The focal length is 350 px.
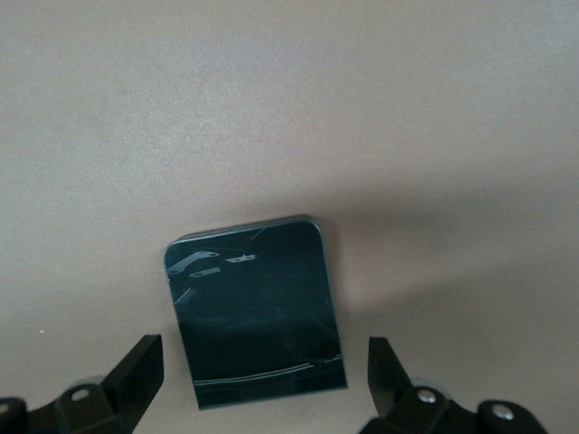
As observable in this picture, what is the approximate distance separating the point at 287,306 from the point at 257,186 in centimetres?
5.7

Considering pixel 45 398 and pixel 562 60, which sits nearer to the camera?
pixel 562 60

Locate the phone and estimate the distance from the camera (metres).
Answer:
(255,311), 0.160 metres

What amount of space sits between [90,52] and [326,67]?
0.362ft

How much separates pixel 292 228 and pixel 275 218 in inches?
0.65

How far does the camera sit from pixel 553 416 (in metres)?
0.17

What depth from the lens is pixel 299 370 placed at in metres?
0.16

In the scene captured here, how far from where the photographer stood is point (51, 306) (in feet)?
0.58

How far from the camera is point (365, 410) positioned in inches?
7.03

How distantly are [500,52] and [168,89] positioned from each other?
0.502ft

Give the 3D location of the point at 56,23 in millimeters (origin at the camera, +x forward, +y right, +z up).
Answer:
(162, -110, 91)

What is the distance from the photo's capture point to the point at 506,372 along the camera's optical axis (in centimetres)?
17.4

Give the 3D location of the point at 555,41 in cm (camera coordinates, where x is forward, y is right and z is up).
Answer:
(15.5, 11.8, 7.9)

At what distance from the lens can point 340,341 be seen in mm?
175

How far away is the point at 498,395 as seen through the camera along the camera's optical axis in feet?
0.57

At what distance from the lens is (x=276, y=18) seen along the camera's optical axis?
158 millimetres
